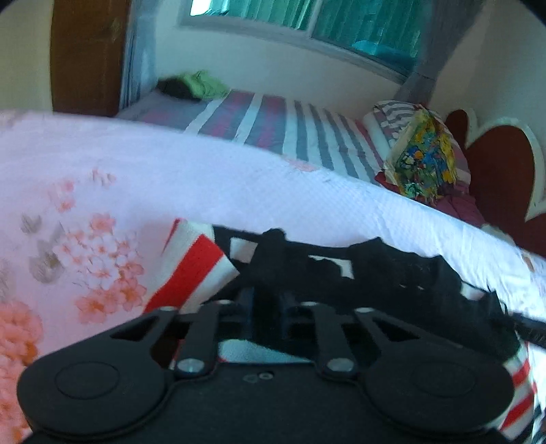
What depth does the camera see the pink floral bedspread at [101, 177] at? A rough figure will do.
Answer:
Depth: 22 centimeters.
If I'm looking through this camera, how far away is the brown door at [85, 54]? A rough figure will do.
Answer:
I'd estimate 112 centimeters.
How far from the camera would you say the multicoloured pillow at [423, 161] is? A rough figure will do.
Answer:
It's 98 centimeters away.
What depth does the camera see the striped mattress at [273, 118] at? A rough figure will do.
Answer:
Its depth is about 114 centimeters.
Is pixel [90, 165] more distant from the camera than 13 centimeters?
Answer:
yes
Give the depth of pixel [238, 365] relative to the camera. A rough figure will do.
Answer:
6 centimeters, roughly.
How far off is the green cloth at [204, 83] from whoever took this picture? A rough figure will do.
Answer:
113 centimeters.
